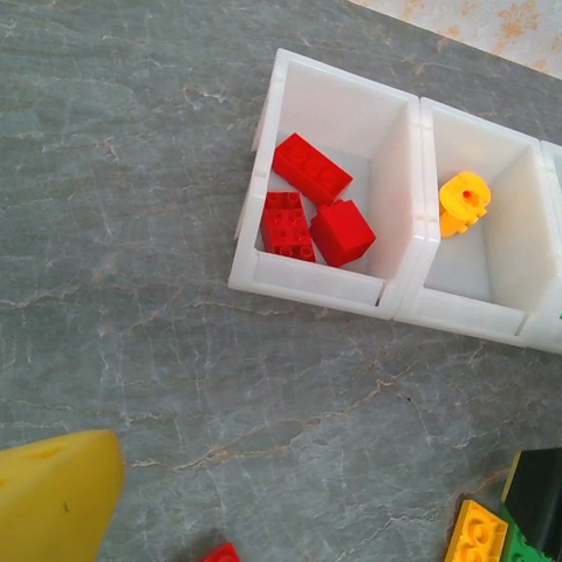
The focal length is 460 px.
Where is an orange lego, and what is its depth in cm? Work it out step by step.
Pixel: (465, 196)
Endpoints: (443, 185), (474, 221)
Size in the image = √((474 − 443)² + (221 − 185)²) = 48 px
True size ≈ 4.2 cm
Distance from the camera = focal length × true size ÷ size in the image = 460 × 4.2 ÷ 48 = 40.2 cm
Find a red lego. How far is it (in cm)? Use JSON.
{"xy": [301, 163], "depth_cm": 37.7}
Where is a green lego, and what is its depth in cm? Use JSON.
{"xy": [514, 543], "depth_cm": 30.4}
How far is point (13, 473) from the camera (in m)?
0.073
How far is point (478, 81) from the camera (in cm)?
56.4
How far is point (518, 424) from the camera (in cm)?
36.6
